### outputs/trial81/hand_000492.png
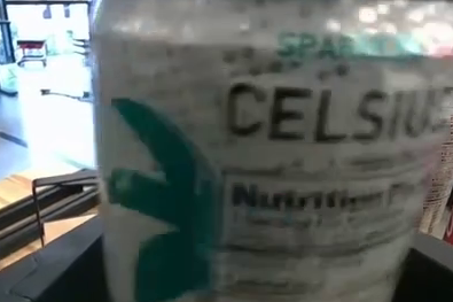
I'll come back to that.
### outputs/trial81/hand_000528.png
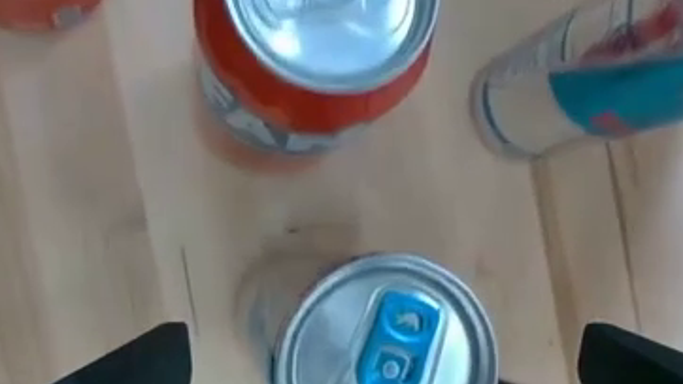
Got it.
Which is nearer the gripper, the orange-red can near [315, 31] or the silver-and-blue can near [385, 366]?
the silver-and-blue can
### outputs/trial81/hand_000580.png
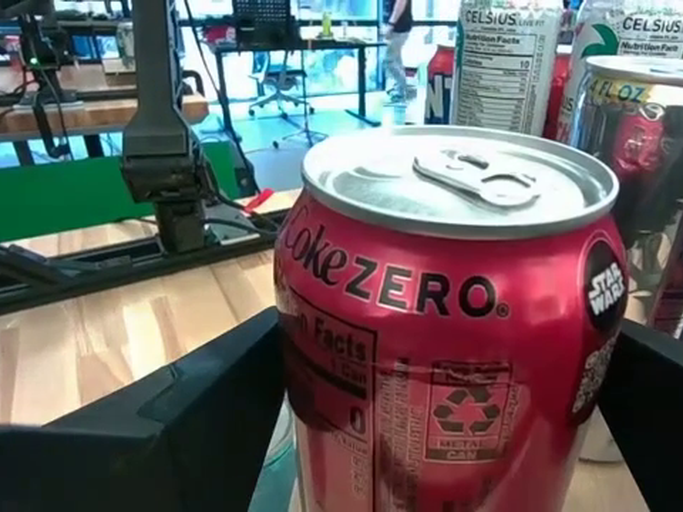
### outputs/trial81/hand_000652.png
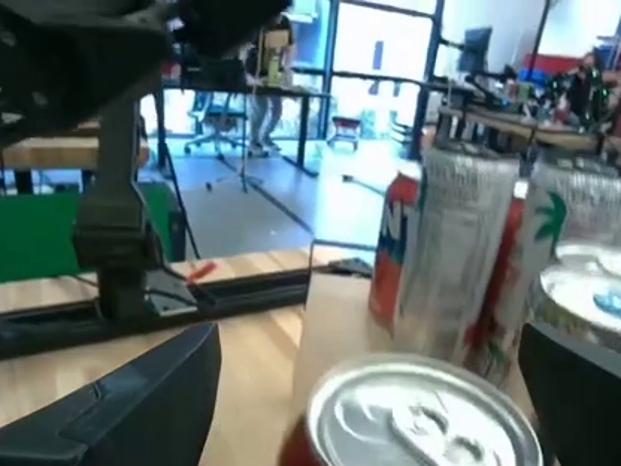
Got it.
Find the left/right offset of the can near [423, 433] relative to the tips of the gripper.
right by 1.0cm
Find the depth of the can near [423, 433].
~11.3cm
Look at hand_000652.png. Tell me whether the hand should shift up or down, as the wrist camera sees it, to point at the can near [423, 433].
down
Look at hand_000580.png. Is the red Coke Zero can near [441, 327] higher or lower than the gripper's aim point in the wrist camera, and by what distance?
up by 2.1cm
